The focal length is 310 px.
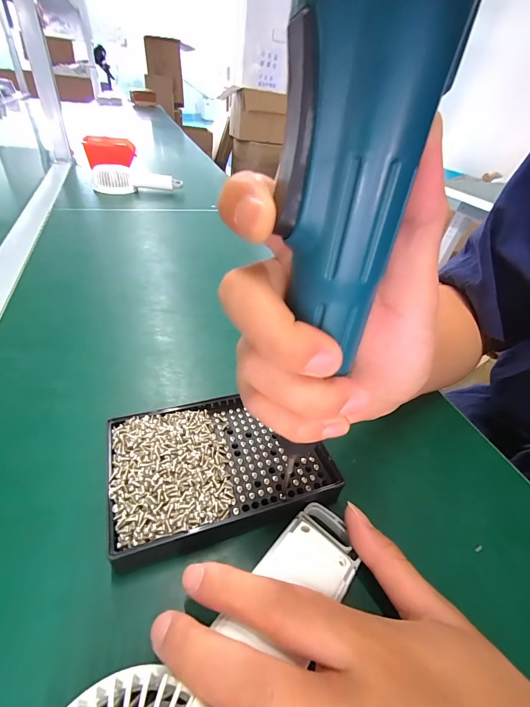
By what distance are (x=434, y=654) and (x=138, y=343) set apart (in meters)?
0.296

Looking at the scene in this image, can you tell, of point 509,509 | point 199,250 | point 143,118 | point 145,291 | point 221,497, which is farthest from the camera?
point 143,118

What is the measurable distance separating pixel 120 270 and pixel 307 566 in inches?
15.64

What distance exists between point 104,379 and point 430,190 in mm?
263

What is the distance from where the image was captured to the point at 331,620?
124 millimetres

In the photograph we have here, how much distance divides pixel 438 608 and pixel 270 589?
81mm

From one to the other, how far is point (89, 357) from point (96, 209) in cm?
40.5

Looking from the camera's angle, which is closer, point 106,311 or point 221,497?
point 221,497

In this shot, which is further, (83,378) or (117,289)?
(117,289)

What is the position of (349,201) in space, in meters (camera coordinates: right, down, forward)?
(0.024, -0.044, 0.092)

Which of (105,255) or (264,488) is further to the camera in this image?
(105,255)

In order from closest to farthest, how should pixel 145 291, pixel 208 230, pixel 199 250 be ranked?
pixel 145 291 < pixel 199 250 < pixel 208 230

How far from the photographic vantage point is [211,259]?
1.579ft

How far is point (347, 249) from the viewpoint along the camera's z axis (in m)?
0.099

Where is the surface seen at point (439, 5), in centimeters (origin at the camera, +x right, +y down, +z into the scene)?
(3.9, -7.9, 7.4)

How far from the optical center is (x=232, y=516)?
0.179m

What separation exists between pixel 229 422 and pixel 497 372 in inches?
12.06

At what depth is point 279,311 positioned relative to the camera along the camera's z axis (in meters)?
0.106

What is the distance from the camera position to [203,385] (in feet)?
0.897

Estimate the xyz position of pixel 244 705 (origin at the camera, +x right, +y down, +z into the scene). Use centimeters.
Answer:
(-0.7, 11.6, 10.0)

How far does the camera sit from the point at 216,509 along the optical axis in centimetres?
17.6

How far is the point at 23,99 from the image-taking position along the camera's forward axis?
164.6cm

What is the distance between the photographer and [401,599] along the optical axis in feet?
0.494
